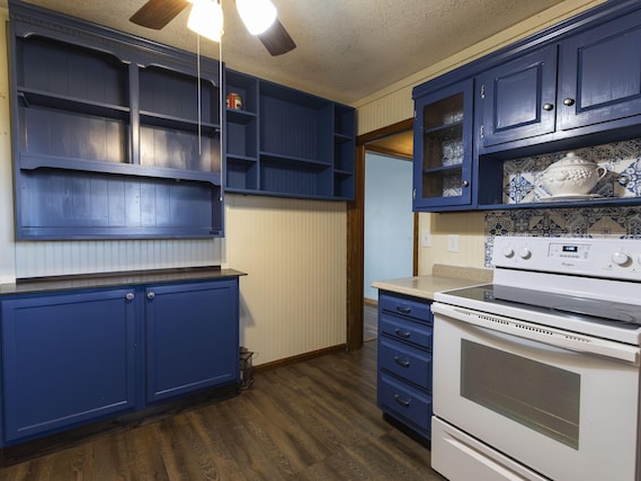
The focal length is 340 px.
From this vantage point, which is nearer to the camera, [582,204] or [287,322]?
[582,204]

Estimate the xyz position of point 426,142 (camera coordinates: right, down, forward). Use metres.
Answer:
(0.70, -0.65, 2.21)

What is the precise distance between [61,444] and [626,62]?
331 cm

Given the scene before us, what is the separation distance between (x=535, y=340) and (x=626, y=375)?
0.88ft

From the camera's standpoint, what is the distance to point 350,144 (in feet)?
10.3

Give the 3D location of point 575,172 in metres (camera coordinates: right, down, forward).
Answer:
(1.17, -0.31, 1.53)

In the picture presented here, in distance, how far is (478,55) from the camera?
2.24 m

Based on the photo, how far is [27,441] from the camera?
1774 millimetres

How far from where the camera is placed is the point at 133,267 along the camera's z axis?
2.29 m

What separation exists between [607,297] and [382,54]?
1974 millimetres

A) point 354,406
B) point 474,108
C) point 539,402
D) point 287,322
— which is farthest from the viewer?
point 287,322

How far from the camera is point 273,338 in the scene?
114 inches

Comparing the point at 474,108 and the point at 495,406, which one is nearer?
the point at 495,406

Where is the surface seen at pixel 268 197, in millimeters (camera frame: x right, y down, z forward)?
(-429, -356, 2813)

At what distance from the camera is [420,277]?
91.6 inches

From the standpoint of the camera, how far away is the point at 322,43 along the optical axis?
2.22 m

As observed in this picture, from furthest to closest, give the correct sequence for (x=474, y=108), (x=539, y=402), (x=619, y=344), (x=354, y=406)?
(x=354, y=406), (x=474, y=108), (x=539, y=402), (x=619, y=344)

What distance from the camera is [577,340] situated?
1.15 m

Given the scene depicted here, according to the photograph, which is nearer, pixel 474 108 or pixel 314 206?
pixel 474 108

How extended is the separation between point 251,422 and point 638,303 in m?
2.08

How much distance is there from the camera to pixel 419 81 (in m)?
2.61

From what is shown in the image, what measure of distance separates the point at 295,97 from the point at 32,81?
1707 mm

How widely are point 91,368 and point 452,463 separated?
194 centimetres
